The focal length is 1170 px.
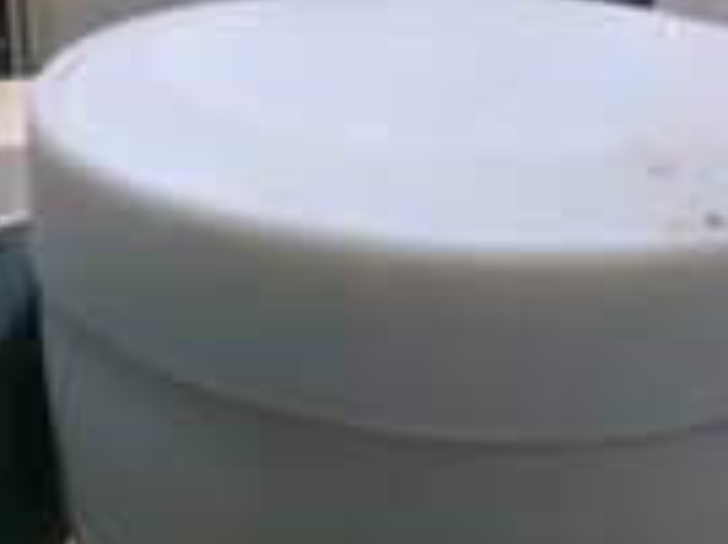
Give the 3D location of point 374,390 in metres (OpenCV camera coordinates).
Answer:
(0.001, 0.006, 0.058)

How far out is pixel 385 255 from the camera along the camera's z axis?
0.183ft

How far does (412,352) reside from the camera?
0.057 m

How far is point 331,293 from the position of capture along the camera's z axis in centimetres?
5.7

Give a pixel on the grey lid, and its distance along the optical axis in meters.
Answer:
[466,272], 0.055 meters

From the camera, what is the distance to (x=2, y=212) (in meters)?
0.404

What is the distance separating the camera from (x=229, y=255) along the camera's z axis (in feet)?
0.190

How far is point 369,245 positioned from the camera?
0.183 feet

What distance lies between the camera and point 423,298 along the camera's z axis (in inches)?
2.20

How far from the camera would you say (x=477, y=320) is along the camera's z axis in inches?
2.22
